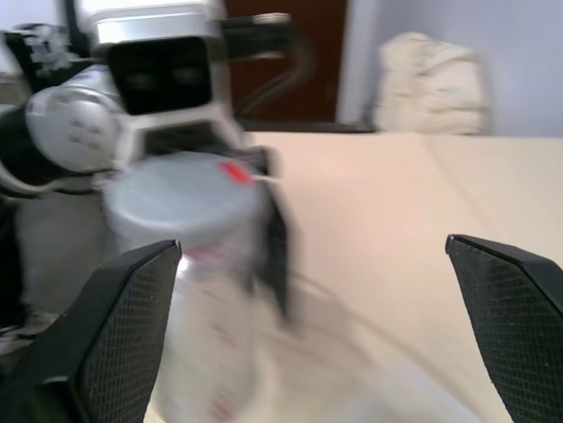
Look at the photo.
[request] Say whether point (166,288) is located less than 2 in from the camera that shot this. Return a boolean.
[reply] false
[request] Let me know the depth of point (544,342). Use inches. Number only.
[reply] 2.6
[request] What's the range from the camera to point (543,359)? Use inches. Number only.
[reply] 2.6
[request] What is the direct line distance between point (204,167) and point (166,288)? Use inches. Number only.
[reply] 2.7
[request] Tell me which of point (194,212) and point (248,36) is more distant from the lens.
[reply] point (248,36)
[request] How far apart are point (459,254) and point (544,342) in real space, point to point? Use inches. Number only.
[reply] 1.4
